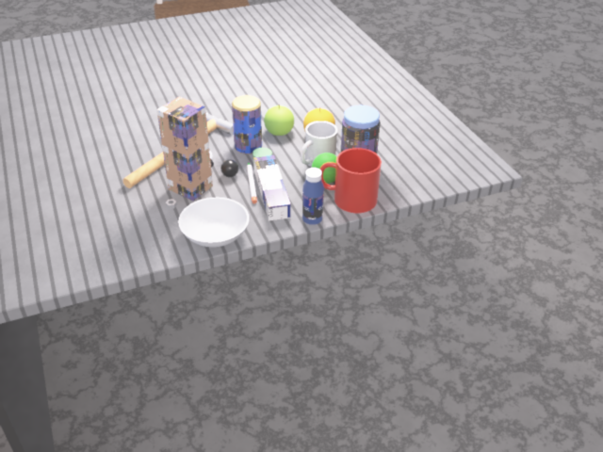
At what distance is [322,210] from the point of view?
1.365 m

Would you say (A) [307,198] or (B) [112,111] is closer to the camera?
(A) [307,198]

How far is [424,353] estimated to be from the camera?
215.6 cm

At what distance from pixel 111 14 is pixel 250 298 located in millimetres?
2576

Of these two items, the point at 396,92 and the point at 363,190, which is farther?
the point at 396,92

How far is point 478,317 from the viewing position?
7.466 feet

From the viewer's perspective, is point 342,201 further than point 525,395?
No

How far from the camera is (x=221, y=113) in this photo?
5.565 ft

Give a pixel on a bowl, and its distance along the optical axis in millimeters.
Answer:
[214, 221], 1367 millimeters

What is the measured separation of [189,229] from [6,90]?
0.796 meters

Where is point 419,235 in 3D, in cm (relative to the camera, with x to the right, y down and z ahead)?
(45.8, 3.8, 259.2)

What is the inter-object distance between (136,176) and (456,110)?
2219 millimetres

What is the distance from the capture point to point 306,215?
4.459 ft

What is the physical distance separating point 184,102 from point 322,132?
34.3 cm

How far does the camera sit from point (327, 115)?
156.8 centimetres

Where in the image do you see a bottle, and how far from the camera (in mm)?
[313,197], 1324 mm

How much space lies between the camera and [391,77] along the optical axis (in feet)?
6.070

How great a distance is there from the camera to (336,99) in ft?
5.764

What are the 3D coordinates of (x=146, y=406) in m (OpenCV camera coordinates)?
(-0.461, 0.537, 1.993)
